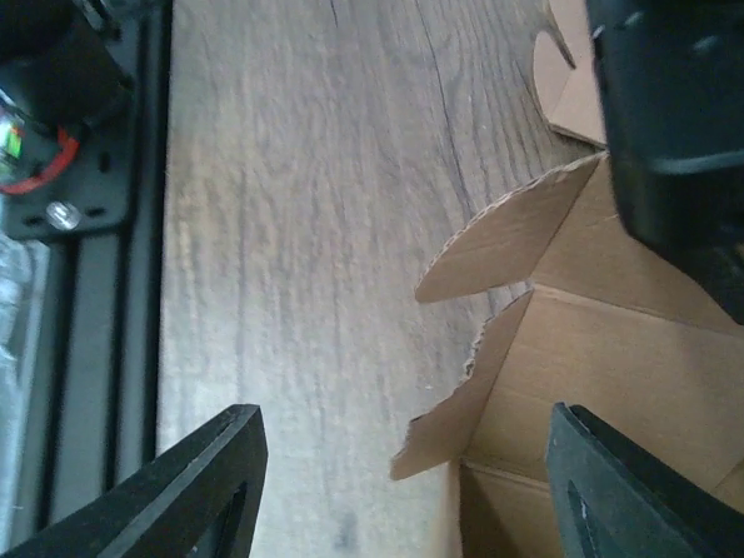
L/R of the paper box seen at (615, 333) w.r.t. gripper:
Right.
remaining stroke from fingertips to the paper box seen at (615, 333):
6.5 centimeters.
